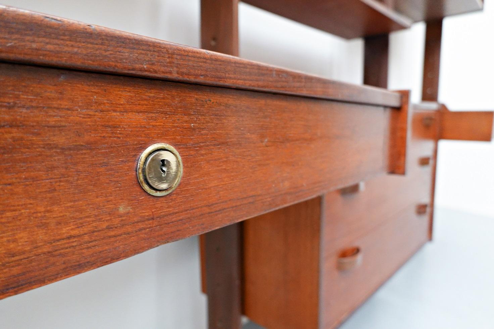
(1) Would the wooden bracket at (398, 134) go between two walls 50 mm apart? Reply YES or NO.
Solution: YES.
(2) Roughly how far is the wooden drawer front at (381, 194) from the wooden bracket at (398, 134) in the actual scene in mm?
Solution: 277
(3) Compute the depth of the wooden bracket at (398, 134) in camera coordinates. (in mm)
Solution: 705
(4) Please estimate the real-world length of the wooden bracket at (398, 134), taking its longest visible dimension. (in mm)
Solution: 153
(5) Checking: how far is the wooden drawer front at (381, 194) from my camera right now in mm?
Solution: 945
